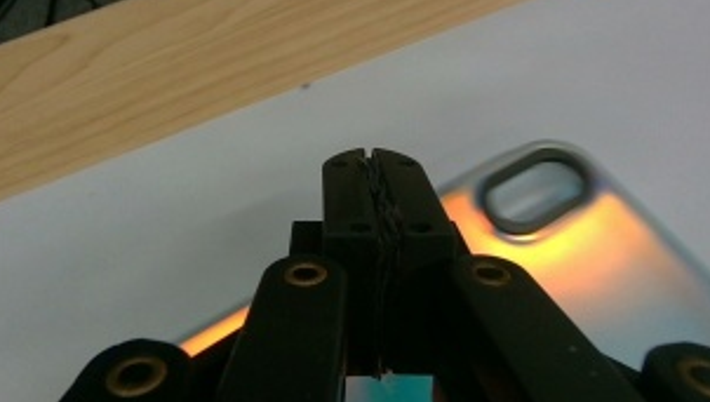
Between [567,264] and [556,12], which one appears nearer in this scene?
[567,264]

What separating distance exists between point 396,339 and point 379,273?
1.1 centimetres

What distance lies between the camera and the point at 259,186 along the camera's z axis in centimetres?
14.8

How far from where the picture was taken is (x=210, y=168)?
0.151 meters

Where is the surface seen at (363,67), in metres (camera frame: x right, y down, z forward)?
(0.002, -0.044, 0.166)

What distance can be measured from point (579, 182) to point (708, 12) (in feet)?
0.262

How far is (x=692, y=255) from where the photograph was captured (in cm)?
13.5

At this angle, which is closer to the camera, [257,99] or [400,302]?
[400,302]

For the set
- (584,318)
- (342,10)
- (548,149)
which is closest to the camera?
(584,318)

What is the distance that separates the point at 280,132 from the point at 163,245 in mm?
48

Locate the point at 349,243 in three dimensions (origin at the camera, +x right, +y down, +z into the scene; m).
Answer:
(-0.001, 0.006, 0.071)

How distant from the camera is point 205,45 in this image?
194 millimetres

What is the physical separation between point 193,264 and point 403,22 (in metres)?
0.121

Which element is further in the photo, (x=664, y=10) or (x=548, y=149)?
(x=664, y=10)

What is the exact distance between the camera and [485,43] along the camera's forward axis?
16.8 cm

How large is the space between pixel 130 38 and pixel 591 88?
171mm

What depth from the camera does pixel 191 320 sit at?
0.132 meters

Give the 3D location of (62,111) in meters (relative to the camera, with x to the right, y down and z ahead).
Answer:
(-0.110, -0.034, 0.182)

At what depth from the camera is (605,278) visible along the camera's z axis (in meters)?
0.134

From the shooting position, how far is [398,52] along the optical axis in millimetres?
168

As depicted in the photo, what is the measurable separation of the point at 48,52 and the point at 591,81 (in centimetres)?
20.4

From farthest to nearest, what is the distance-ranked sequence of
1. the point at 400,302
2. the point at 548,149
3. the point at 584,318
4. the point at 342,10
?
the point at 342,10
the point at 548,149
the point at 584,318
the point at 400,302

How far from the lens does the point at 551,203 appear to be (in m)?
0.143
